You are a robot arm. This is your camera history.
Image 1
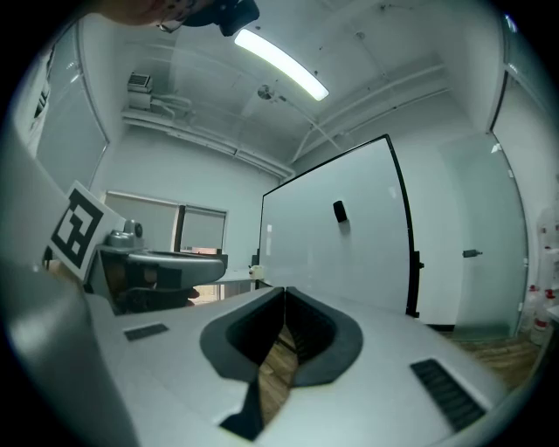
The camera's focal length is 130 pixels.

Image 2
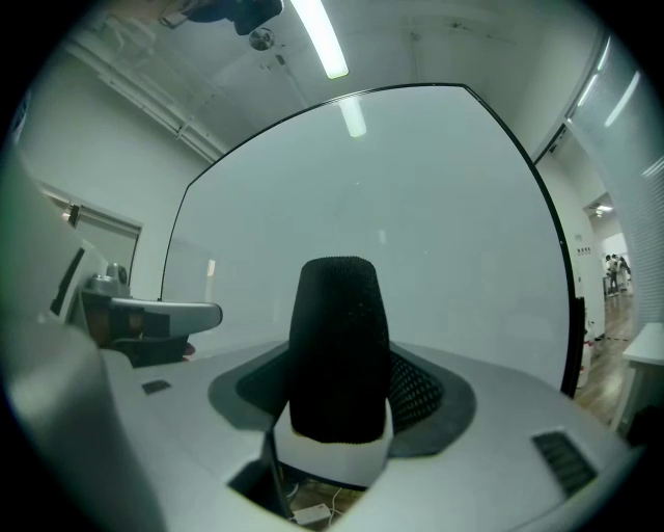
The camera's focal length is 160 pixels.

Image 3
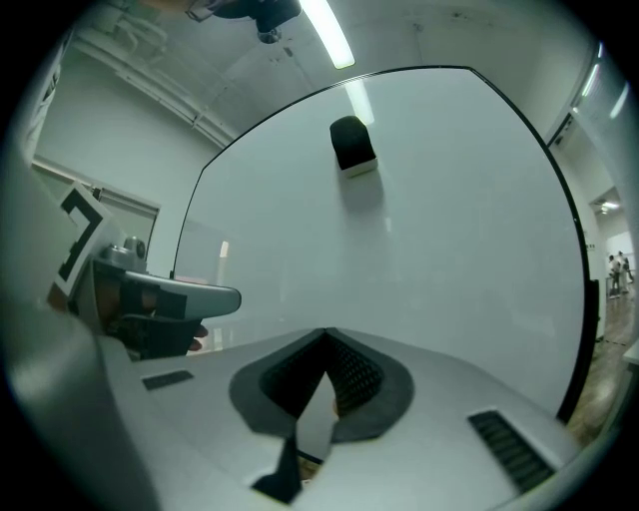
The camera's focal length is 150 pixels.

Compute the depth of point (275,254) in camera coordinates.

0.24 meters

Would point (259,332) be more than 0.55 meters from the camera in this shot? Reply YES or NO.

NO

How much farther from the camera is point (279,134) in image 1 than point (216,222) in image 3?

2.14 meters

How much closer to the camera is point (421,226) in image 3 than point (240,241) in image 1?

2.28 meters

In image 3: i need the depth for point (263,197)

0.29 meters

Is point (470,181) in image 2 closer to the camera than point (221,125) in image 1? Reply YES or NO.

YES

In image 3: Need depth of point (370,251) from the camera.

0.18 meters

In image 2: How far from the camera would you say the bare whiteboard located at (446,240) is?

0.18 meters

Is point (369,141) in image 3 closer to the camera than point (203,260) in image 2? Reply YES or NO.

YES

